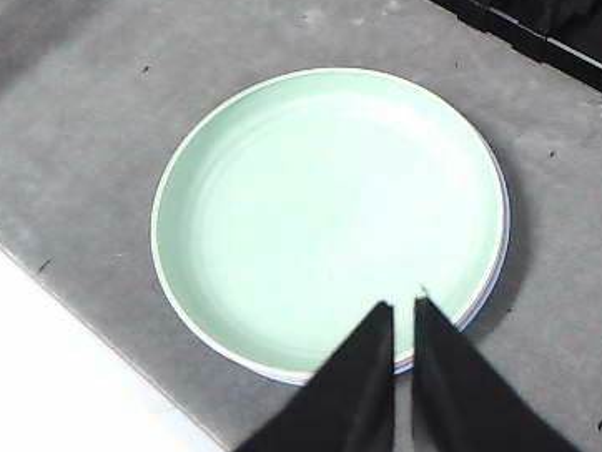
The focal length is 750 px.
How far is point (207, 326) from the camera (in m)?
0.418
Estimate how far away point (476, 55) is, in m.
0.526
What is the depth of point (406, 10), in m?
0.554
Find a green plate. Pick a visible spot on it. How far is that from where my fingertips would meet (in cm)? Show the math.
Where the fingertips would meet: at (406, 325), depth ≈ 12.3 cm
Green plate: at (330, 216), depth ≈ 46.3 cm
Forward = object depth - fingertip depth = 46.3 - 12.3 = 34.0 cm
Right of the fingertips ≈ -4.5 cm
Down from the fingertips ≈ 1.4 cm
Total distance = √(forward² + right² + down²) = √(34.0² + (-4.5)² + 1.4²) = 34.3 cm
